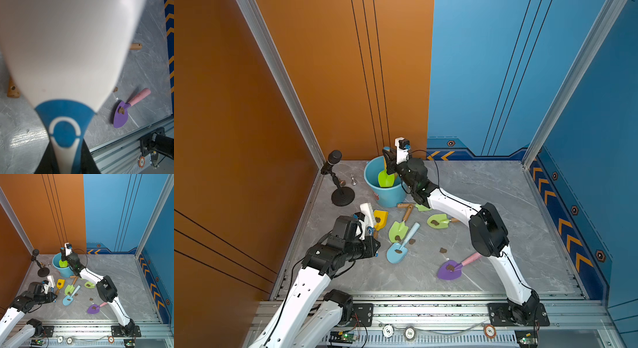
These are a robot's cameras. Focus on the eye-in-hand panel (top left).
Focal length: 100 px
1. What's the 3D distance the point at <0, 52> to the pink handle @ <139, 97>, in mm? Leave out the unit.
448
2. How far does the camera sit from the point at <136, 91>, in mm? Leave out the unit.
452
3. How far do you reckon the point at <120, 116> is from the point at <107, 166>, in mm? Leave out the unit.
158
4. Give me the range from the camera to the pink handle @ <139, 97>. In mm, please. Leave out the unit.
411
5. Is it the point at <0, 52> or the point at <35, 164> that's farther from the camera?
point at <35, 164>
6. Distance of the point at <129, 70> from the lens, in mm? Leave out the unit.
424
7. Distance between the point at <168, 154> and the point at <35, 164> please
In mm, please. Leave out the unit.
488
